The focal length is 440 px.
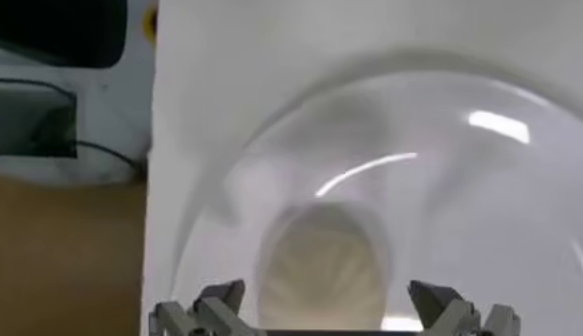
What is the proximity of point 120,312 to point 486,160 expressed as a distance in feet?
3.33

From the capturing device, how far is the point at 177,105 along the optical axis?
30.5 centimetres

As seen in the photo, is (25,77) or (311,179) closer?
(311,179)

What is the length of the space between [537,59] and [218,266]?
254mm

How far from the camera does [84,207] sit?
1089 millimetres

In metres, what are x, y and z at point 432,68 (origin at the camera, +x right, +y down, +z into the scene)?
(0.096, -0.067, 0.299)

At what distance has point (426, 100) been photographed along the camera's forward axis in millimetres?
274

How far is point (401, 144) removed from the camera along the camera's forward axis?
11.04 inches

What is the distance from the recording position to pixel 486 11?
30.2 centimetres

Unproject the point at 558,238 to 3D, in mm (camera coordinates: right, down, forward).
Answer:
(174, 46, 278)

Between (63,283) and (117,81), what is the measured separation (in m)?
0.55

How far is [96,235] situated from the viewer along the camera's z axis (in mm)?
1081

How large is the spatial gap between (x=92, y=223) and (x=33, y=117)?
0.32 m

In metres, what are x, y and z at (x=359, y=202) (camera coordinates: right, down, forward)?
(0.044, 0.023, 0.284)

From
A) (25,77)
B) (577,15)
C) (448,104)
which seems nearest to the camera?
(448,104)

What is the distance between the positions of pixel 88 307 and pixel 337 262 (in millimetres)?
994

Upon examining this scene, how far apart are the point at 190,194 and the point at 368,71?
147mm

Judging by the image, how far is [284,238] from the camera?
10.98 inches

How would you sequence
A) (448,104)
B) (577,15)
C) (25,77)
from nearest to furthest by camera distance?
(448,104) → (577,15) → (25,77)

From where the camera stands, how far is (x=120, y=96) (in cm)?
84.5

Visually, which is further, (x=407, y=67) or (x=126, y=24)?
(x=126, y=24)

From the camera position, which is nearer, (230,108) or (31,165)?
(230,108)

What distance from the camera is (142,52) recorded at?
84.6cm
